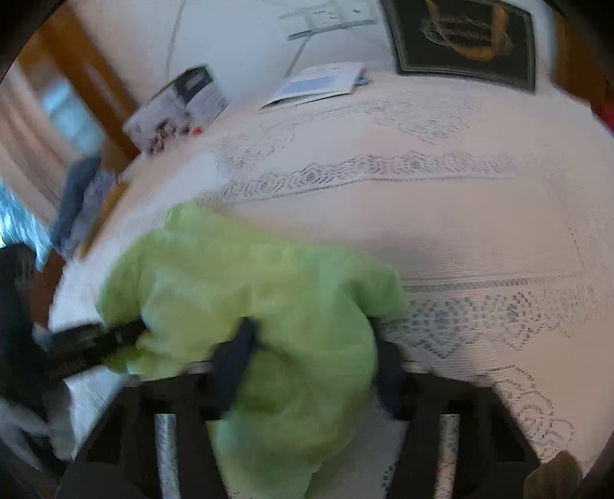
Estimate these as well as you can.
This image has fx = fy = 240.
Guess how far the garment at column 250, row 276 is from the lens. Answer: 14.1 cm.
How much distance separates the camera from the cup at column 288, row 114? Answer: Cup not visible.
Give me the depth of point column 129, row 323. Answer: 14.2 cm.
